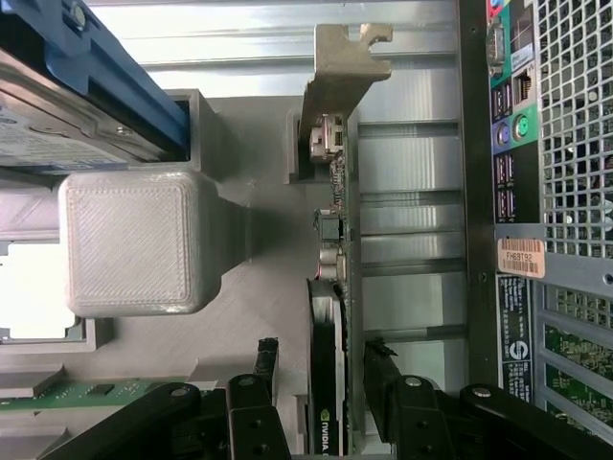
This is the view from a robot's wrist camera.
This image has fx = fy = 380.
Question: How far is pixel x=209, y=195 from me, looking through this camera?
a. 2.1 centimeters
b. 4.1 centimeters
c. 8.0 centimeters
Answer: c. 8.0 centimeters

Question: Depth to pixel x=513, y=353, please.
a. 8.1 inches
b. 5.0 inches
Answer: a. 8.1 inches

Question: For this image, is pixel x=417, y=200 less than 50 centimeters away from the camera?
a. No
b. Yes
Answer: b. Yes

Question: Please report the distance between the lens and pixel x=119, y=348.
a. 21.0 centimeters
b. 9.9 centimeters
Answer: a. 21.0 centimeters

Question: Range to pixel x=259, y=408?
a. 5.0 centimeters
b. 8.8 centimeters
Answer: b. 8.8 centimeters

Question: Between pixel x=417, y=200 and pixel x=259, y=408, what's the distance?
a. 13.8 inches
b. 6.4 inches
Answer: b. 6.4 inches

